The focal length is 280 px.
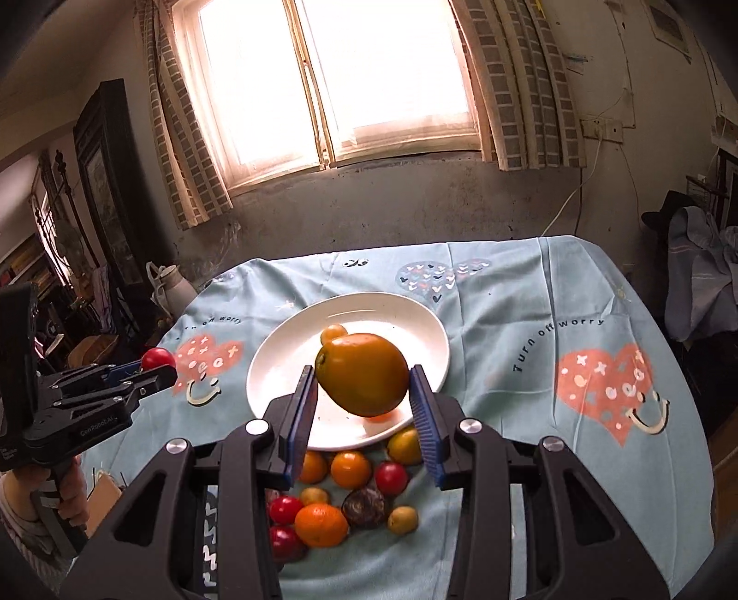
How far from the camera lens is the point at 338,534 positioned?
6.85 inches

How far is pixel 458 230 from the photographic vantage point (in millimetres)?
1017

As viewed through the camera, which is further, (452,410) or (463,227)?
(463,227)

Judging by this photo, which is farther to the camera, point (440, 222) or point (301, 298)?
point (440, 222)

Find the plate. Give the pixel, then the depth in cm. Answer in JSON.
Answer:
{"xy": [286, 356], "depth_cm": 40.0}

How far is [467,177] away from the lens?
2.895 feet

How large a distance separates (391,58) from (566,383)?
1058mm

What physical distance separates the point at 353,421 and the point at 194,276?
150.0 cm

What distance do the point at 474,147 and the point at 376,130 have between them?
0.344m

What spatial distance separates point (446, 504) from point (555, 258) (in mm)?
438

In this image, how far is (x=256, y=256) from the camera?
4.249 ft

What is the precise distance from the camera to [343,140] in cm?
90.2

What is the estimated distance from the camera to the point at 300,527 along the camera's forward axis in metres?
0.175

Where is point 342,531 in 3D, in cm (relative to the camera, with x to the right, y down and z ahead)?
(-1.9, 19.0, 17.7)

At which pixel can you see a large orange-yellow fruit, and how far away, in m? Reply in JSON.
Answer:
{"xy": [362, 374], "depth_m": 0.107}

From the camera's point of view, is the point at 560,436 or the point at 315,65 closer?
the point at 560,436

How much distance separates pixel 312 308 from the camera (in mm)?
446

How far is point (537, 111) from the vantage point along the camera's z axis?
21.34 inches

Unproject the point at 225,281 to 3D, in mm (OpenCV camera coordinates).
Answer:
(-358, -52, 663)
